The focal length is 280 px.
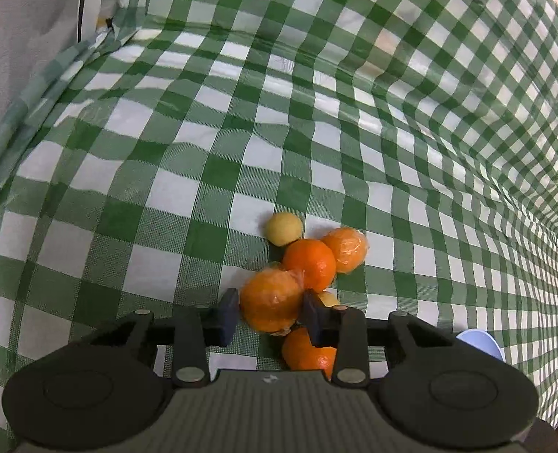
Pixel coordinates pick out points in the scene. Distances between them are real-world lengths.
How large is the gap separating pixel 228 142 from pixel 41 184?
155mm

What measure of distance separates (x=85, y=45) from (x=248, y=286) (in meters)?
0.302

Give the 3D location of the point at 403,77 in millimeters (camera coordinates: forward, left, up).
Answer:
(337, -187, 223)

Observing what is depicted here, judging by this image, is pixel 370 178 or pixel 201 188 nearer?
pixel 201 188

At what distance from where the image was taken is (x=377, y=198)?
26.3 centimetres

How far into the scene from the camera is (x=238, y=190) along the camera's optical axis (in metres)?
0.206

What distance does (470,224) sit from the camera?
0.325 metres

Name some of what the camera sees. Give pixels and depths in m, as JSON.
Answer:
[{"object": "wrapped orange", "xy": [269, 303], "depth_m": 0.141}]

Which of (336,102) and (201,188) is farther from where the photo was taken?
(336,102)

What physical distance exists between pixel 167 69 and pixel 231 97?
8.0 cm

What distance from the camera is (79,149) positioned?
16.0 centimetres

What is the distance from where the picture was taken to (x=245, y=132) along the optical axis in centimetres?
23.2

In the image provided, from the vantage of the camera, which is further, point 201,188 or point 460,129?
point 460,129

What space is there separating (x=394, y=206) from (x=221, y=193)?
0.178m

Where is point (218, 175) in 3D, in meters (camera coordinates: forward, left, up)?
(0.204, 0.046, 0.039)

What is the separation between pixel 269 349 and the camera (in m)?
0.167

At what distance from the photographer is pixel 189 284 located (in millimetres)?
164

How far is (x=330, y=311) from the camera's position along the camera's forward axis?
10.6 centimetres
